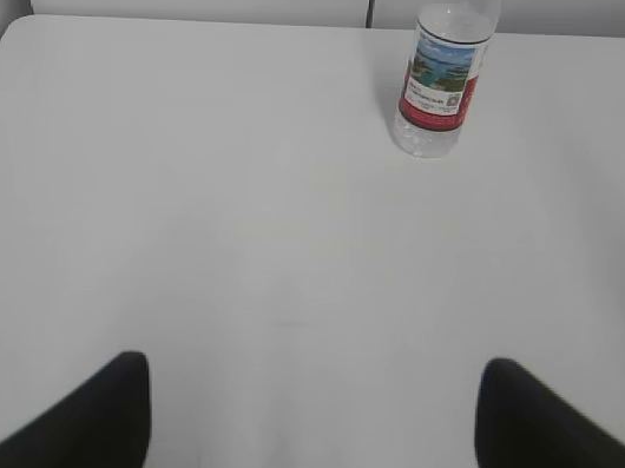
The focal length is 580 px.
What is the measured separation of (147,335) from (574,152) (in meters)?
0.43

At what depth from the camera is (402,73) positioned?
25.31 inches

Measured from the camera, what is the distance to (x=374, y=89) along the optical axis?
2.033 ft

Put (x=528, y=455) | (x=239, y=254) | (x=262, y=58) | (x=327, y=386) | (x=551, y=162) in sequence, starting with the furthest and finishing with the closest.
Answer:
(x=262, y=58) > (x=551, y=162) > (x=239, y=254) > (x=327, y=386) > (x=528, y=455)

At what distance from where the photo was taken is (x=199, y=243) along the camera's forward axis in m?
0.46

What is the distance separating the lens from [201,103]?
580mm

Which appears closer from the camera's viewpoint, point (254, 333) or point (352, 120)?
point (254, 333)

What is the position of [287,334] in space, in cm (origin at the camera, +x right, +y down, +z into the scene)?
(-1.8, 7.0, 40.5)

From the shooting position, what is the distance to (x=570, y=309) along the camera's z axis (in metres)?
0.43

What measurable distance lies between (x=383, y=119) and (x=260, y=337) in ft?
0.93

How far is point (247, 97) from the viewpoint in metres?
0.59

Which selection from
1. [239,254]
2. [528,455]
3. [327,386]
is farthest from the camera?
[239,254]

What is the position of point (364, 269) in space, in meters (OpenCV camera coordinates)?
(0.041, 0.027, 0.449)

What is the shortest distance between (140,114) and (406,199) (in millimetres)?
268

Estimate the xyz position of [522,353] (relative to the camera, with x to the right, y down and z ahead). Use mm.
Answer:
(146, 83, 407)

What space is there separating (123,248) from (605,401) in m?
0.36

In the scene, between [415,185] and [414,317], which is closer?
[414,317]

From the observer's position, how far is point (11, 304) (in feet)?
1.33

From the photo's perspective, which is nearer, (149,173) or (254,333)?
(254,333)

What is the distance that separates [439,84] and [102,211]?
0.976 ft

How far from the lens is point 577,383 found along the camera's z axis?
394 millimetres

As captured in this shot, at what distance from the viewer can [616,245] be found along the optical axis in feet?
1.58

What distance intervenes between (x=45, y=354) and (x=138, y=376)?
0.31 metres
